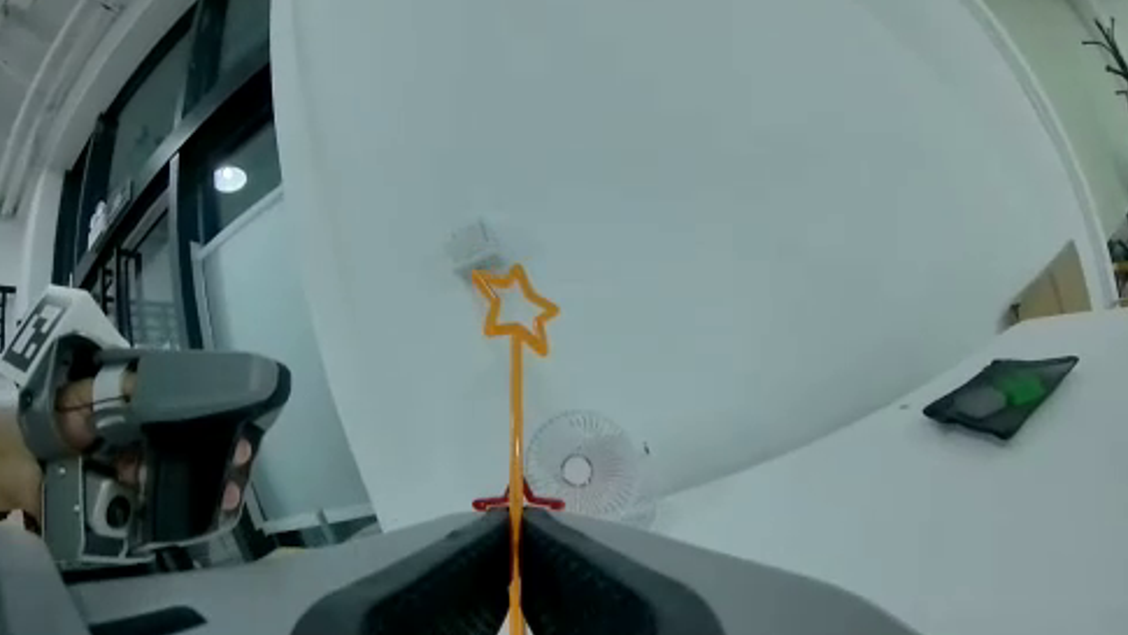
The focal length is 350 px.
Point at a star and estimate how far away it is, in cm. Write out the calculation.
Pixel: (512, 280)
Endpoints: (486, 317), (552, 304)
Size in pixels = sqrt((552 - 486)^2 + (317 - 304)^2) = 67 px
True size ≈ 11.8 cm
Depth = focal length * true size / size in pixels = 350 * 11.8 / 67 = 61.6 cm
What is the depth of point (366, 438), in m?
0.645
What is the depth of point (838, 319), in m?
0.494
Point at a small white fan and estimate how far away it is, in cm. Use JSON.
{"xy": [584, 461], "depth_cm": 40.9}
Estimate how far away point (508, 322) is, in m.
0.614
